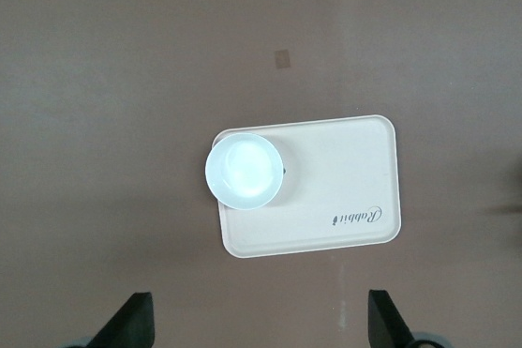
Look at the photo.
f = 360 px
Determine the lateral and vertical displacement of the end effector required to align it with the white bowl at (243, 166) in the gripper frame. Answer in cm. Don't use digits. Six centimetres to the left and two centimetres up.
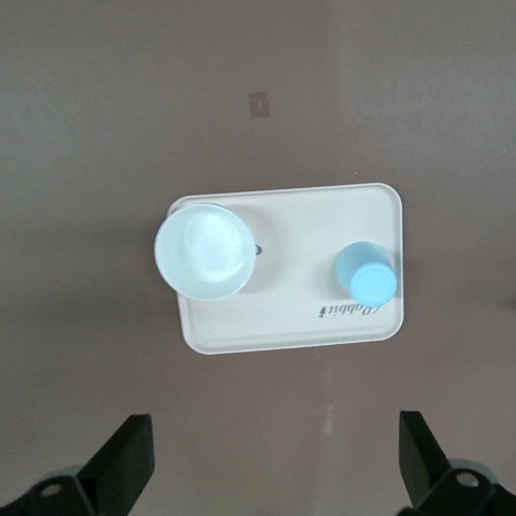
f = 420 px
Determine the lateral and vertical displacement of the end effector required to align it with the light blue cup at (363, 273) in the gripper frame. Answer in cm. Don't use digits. Eight centimetres to the right and two centimetres up.
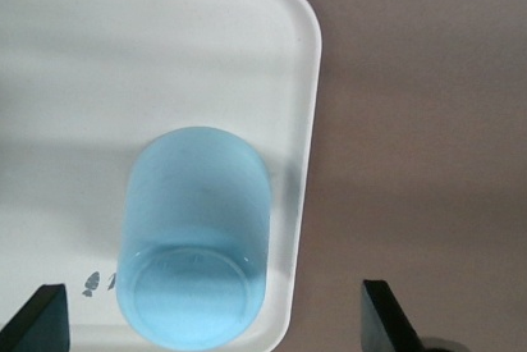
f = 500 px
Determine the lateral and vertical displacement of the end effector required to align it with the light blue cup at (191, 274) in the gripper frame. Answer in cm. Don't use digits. One centimetre to the left and zero centimetres up.
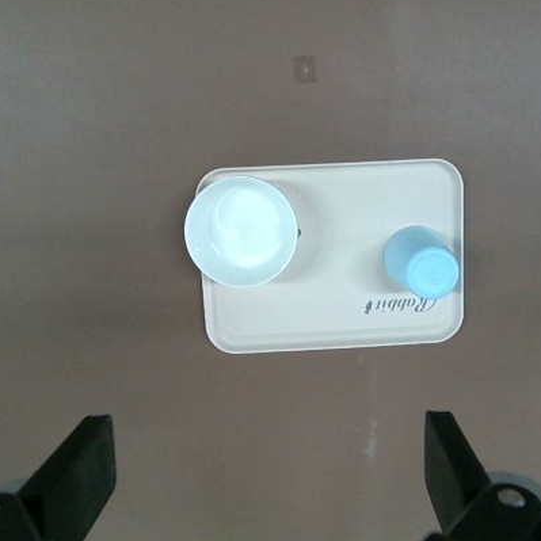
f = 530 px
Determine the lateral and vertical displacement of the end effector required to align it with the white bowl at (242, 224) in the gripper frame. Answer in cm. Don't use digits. Six centimetres to the left and two centimetres up.
